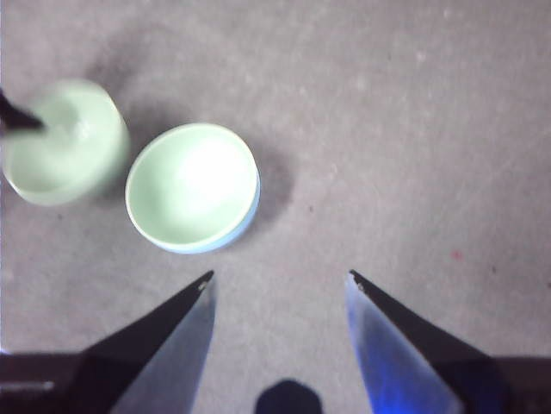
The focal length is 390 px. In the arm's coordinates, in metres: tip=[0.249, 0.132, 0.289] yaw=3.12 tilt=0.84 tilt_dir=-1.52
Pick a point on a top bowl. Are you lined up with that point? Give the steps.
Top bowl: pixel (192, 185)
Spot straight below the gripper: (301, 359)
Error right in the image ≈ -0.125 m
Error up in the image ≈ 0.190 m
Image right, in the arm's axes = (cos(yaw), sin(yaw)) = (cos(3.12), sin(3.12)) = (-1.000, 0.022)
Image up, in the arm's axes = (-sin(yaw), cos(yaw)) = (-0.022, -1.000)
Move = error right · image right + error up · image up = -0.125 · (-1.000, 0.022) + 0.190 · (-0.022, -1.000) = (0.121, -0.193) m
Goal = tip + move = (0.249, 0.132) + (0.121, -0.193) = (0.370, -0.061) m
Length of the move = √(0.121² + (-0.193)²) = 0.228 m
Lined up (within 0.02 m)? 0.228 ≥ 0.02, so no
